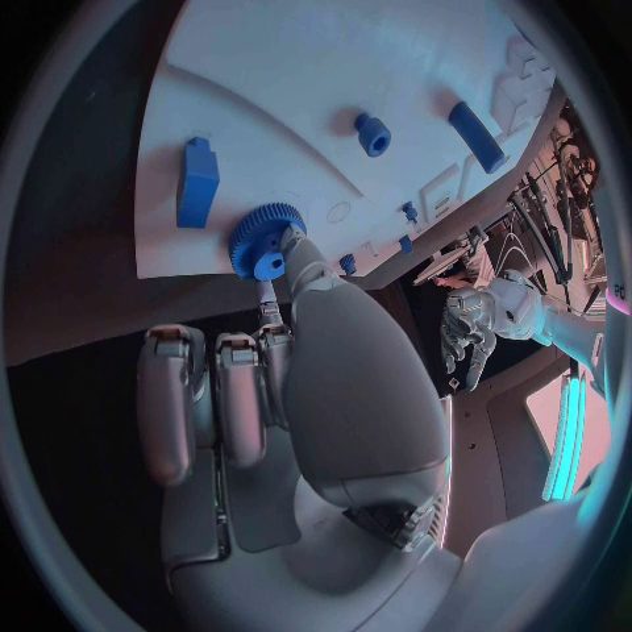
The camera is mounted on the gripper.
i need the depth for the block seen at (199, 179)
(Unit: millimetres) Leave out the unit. 47
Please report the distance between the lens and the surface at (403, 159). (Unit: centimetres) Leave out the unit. 10.2
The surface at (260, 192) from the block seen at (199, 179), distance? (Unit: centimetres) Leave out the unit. 5.4
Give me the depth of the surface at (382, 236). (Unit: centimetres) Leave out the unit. 23.2
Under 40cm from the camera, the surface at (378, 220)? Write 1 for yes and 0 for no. 1
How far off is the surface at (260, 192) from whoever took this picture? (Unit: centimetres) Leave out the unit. 9.5
